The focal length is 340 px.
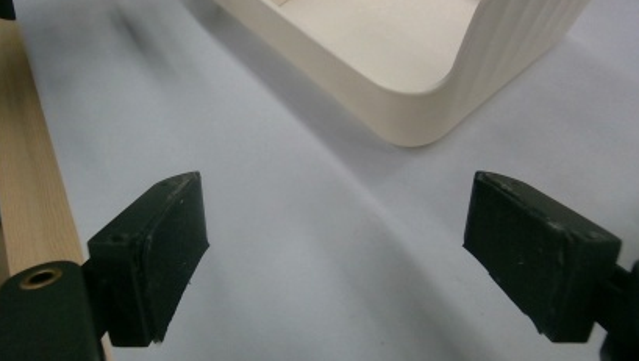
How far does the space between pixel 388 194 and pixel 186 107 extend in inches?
5.62

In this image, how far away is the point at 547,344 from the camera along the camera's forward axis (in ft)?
0.394

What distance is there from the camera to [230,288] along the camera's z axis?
0.497 feet

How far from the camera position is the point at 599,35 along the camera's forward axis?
0.188 meters

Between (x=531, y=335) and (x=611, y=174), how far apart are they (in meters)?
0.081

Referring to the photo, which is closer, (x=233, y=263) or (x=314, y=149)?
(x=233, y=263)

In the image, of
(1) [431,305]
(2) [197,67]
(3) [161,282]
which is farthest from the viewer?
(2) [197,67]

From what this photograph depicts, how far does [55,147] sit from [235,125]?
0.420 feet

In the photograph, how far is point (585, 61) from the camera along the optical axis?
180 mm

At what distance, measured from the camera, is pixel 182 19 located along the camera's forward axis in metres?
0.273

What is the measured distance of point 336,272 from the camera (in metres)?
0.146

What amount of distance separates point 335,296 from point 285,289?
22mm

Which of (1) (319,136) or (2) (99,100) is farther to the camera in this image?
(2) (99,100)

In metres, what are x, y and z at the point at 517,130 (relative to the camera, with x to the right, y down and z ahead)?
(0.097, -0.025, 0.166)

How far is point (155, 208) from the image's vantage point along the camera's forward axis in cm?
7.3

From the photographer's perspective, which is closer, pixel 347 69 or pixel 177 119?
pixel 347 69

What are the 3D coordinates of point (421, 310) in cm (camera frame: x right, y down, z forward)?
(4.0, 5.1, 13.3)

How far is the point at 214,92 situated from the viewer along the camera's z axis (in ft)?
0.724

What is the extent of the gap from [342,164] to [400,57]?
0.082 m

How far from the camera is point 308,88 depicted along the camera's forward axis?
207 millimetres

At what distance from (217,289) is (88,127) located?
0.160 m

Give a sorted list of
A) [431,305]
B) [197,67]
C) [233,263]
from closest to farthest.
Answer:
[431,305]
[233,263]
[197,67]

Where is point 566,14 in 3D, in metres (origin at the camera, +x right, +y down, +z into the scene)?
(0.115, -0.077, 0.158)
